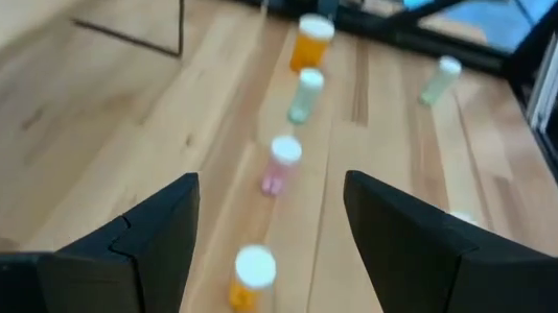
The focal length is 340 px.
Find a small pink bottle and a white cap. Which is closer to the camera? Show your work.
Small pink bottle: at (284, 149), depth ≈ 28.6 cm
White cap: at (254, 261), depth ≈ 21.6 cm
Comparison: 21.6 < 28.6
Closer to the camera: white cap
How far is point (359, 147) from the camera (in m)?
0.391
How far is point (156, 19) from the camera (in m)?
0.507
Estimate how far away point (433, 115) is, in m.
0.453
